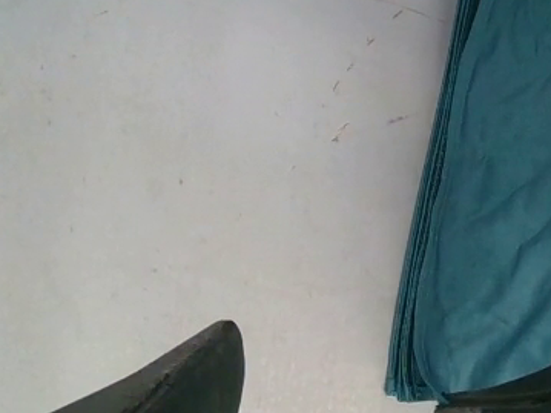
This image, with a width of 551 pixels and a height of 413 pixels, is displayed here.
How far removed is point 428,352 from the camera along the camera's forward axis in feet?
1.101

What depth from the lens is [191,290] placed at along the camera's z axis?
0.288 metres

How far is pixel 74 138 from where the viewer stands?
10.44 inches

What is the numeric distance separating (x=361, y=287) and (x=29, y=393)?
0.483ft

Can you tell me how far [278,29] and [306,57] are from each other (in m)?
0.016

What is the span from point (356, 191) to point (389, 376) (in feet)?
0.322

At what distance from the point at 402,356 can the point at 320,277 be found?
6.5 cm

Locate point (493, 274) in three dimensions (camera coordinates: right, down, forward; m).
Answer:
(0.119, 0.037, 0.346)

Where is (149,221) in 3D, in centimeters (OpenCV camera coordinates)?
(-4.8, 0.7, 27.9)

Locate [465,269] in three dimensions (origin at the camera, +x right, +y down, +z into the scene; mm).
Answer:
(101, 33, 338)

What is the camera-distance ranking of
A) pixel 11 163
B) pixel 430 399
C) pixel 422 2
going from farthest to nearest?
pixel 430 399, pixel 422 2, pixel 11 163

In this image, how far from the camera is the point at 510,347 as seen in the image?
1.170 ft

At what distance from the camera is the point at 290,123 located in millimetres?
295

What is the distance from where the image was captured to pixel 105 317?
0.909 feet

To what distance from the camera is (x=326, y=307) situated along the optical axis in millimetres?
313

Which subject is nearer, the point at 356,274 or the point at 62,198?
the point at 62,198

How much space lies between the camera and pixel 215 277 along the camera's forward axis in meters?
0.291

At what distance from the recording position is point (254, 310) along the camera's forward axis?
0.299 metres

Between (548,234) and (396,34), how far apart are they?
0.146 m

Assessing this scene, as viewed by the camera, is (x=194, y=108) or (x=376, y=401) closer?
(x=194, y=108)

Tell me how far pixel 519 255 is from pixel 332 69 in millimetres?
149

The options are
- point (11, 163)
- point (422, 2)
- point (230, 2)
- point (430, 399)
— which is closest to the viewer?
point (11, 163)
